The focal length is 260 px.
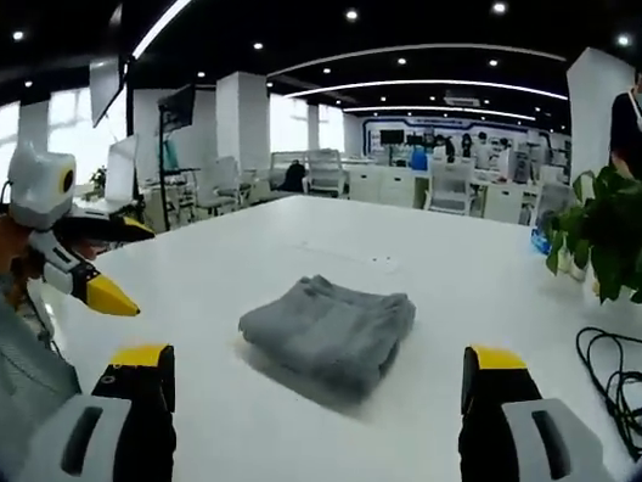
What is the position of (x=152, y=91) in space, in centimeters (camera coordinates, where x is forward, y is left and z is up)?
(364.1, 330.2, 294.4)

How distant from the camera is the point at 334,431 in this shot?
0.198 metres

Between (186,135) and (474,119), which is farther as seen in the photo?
(474,119)

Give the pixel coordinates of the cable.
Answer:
(620, 380)

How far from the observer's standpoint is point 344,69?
4.572 metres

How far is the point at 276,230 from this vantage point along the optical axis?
30.95 inches

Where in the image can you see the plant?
(628, 233)

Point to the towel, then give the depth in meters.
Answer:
(327,331), 0.301 meters

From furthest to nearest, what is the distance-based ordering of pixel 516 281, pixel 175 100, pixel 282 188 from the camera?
pixel 282 188 → pixel 175 100 → pixel 516 281

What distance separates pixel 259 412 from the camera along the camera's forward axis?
0.217 metres

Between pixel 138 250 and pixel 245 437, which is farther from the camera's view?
pixel 138 250

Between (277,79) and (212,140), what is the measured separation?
2.061 metres

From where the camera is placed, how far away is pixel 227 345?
1.023ft

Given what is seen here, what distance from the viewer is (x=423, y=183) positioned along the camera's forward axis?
2.659 metres

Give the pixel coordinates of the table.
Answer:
[274,237]

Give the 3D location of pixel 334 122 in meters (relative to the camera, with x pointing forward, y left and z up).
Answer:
(5.816, -0.361, 2.887)

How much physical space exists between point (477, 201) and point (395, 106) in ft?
14.898

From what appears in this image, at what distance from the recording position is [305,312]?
341 millimetres

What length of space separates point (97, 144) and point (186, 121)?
9.379 feet

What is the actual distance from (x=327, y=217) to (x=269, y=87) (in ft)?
18.783

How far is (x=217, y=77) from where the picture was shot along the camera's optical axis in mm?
4168
